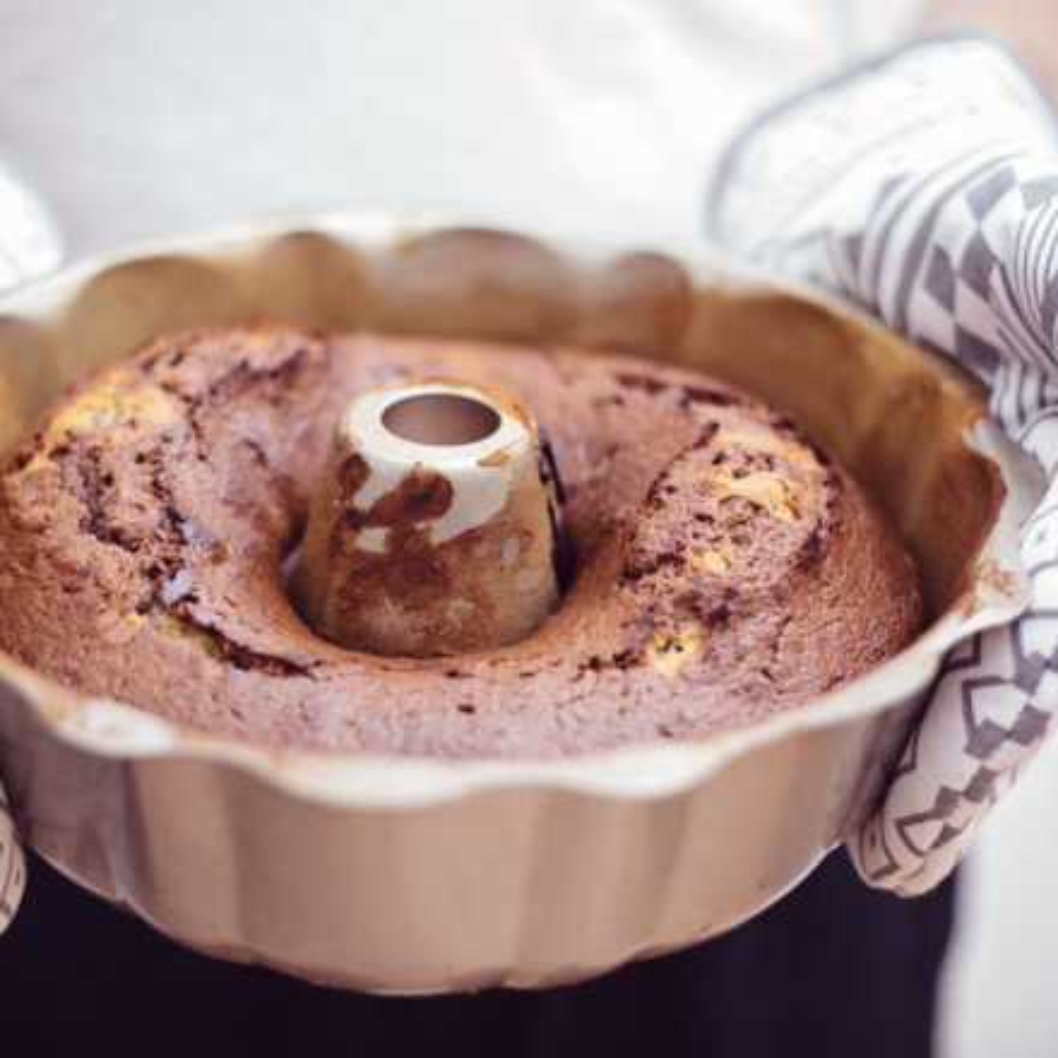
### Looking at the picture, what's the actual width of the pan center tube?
6.1 centimeters

